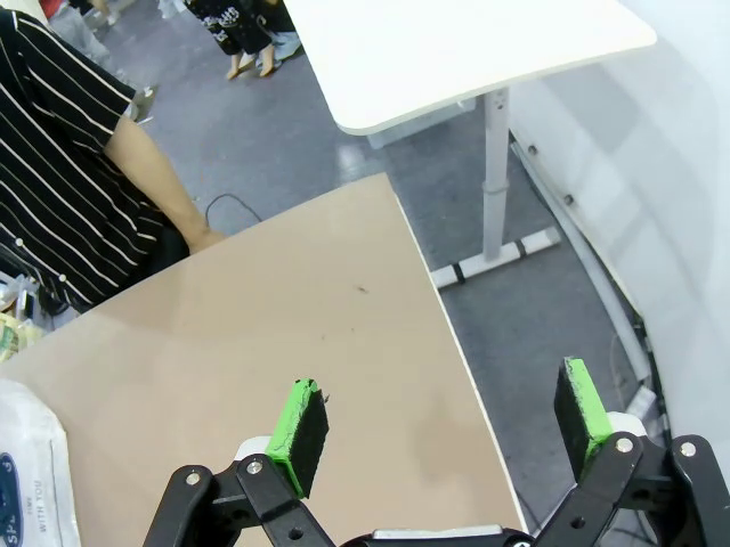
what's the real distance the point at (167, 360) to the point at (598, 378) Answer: 43.5 inches
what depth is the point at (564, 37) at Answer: 23.2 inches
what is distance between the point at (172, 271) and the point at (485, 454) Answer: 17.7 inches
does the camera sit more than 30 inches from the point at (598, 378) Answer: Yep
